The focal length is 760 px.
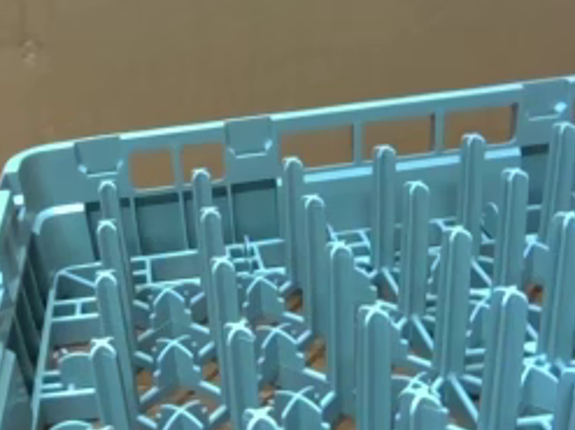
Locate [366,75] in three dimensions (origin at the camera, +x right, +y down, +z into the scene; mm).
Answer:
(58, -108, 607)

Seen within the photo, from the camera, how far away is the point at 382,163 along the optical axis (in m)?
0.479

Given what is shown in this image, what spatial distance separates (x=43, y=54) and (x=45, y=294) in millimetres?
217

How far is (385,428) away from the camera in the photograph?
317mm

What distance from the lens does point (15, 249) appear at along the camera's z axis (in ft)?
1.268

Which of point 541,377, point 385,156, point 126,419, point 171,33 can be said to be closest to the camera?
point 126,419

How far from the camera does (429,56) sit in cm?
60.6

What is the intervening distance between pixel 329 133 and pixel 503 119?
0.396 feet

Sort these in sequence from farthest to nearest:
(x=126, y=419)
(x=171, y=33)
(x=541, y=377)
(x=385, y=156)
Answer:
(x=171, y=33), (x=385, y=156), (x=541, y=377), (x=126, y=419)

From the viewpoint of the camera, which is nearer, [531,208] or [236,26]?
[531,208]

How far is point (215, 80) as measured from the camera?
1.953ft

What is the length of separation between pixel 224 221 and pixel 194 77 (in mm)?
152

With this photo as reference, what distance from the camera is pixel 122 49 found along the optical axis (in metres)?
0.576

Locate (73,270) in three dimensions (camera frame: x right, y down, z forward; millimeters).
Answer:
(-140, 37, 480)

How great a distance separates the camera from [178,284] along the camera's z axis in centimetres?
47.3

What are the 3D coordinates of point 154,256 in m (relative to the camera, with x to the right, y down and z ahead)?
(-0.089, 0.028, 0.496)

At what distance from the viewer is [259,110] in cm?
61.0

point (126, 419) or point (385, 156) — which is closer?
point (126, 419)

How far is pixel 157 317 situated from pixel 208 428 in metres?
0.098

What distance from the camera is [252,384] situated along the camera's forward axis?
0.946 ft

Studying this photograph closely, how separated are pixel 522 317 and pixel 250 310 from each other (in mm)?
175

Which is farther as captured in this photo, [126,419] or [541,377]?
[541,377]

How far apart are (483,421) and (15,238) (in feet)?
0.814
